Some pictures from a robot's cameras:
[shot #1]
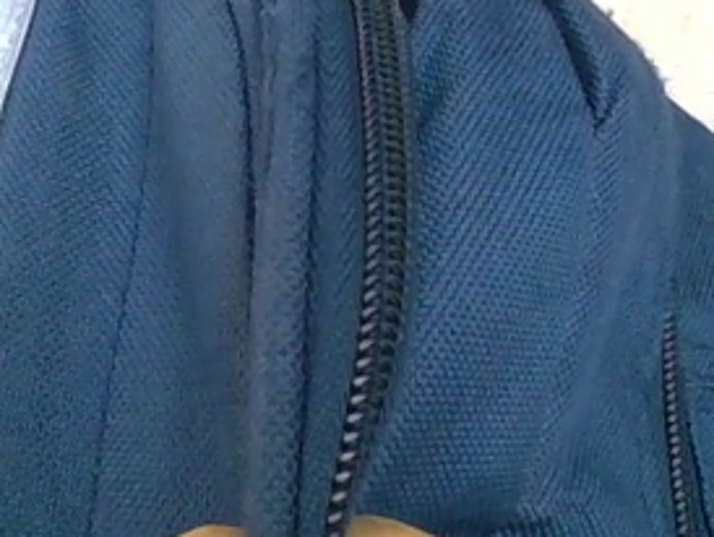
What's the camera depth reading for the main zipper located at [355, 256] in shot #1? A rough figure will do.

10 cm

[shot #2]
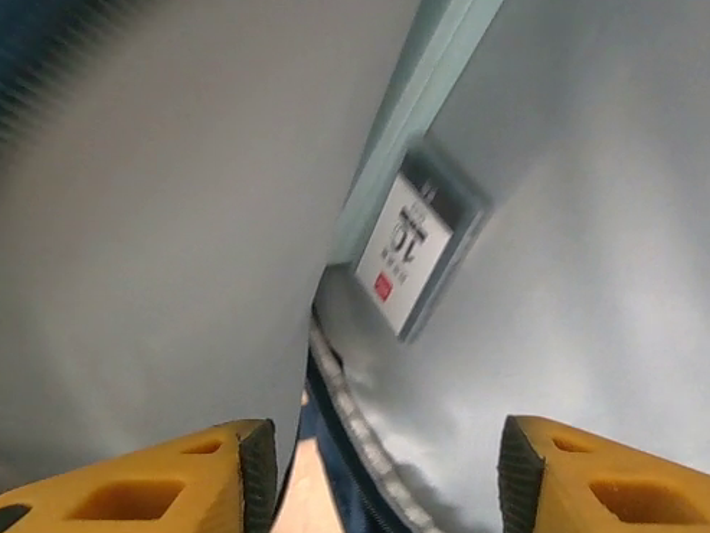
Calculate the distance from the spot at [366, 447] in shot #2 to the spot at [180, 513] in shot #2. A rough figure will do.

23 cm

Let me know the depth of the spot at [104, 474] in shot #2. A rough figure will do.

7 cm

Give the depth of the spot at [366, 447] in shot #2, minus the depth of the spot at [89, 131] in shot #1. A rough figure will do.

14 cm

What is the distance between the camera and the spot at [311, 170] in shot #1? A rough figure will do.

10 cm

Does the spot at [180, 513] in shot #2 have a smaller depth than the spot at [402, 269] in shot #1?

Yes

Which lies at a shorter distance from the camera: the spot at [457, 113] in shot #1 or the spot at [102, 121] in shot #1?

The spot at [457, 113] in shot #1

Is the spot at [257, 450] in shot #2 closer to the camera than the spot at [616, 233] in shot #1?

Yes

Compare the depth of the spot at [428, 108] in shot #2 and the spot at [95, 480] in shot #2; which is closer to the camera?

The spot at [95, 480] in shot #2

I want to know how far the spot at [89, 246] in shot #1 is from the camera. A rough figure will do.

14 cm

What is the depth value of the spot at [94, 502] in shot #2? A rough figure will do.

7 cm

